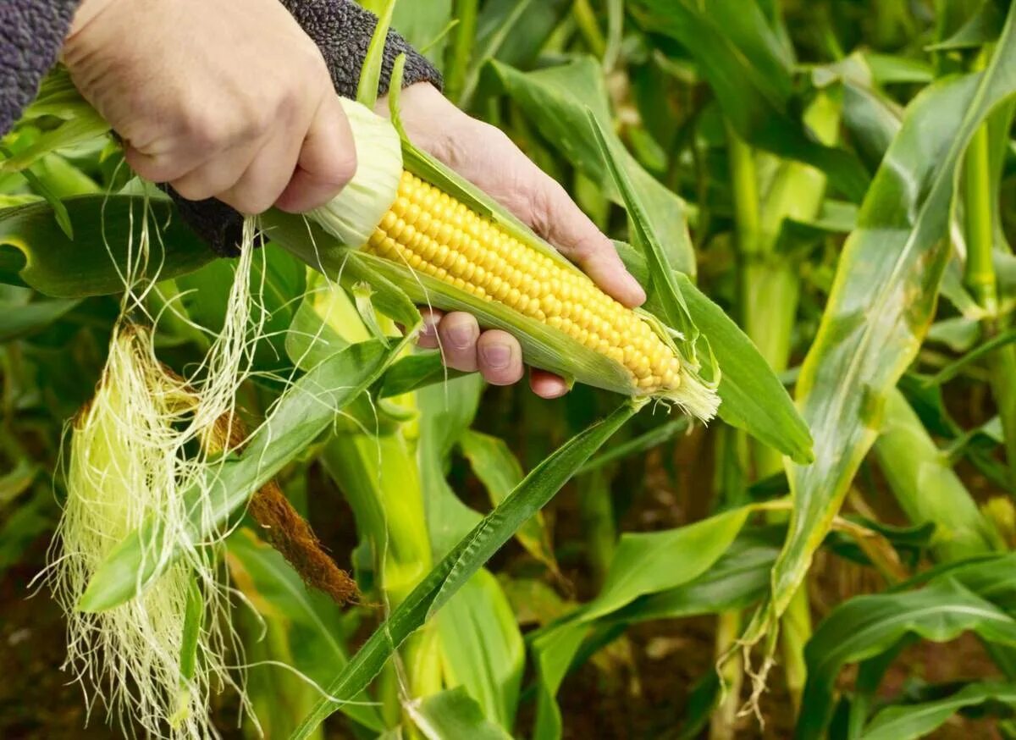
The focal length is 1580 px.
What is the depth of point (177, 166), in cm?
56.9
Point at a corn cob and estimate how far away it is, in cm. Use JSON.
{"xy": [499, 277], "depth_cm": 67.1}
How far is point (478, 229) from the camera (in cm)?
66.4
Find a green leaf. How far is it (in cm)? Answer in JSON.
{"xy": [245, 466], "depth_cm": 65.3}
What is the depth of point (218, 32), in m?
0.552
